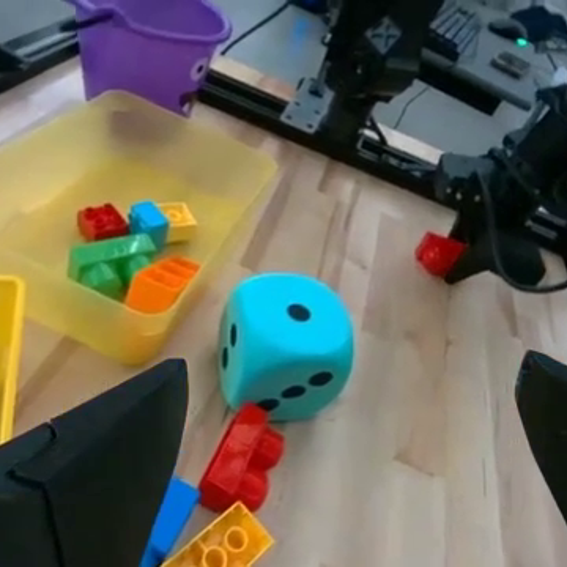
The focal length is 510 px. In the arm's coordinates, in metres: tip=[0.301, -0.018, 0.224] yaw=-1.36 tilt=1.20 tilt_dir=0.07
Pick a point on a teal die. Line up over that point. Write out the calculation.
Teal die: pixel (287, 340)
Where the gripper would land: below the picture
Error right in the picture ≈ 0.030 m
Error up in the picture ≈ 0.152 m
Picture right, in the arm's axes = (cos(yaw), sin(yaw)) = (cos(-1.36), sin(-1.36)) = (0.209, -0.978)
Picture up, in the arm's axes = (-sin(yaw), cos(yaw)) = (0.978, 0.209)
Move = error right * picture right + error up * picture up = 0.030 * (0.209, -0.978) + 0.152 * (0.978, 0.209) = (0.155, 0.002) m
Goal = tip + move = (0.301, -0.018) + (0.155, 0.002) = (0.456, -0.016) m
Distance to move = sqrt(0.155^2 + 0.002^2) = 0.155 m
Lined up before the move (within 0.02 m)? 0.155 >= 0.02, so no
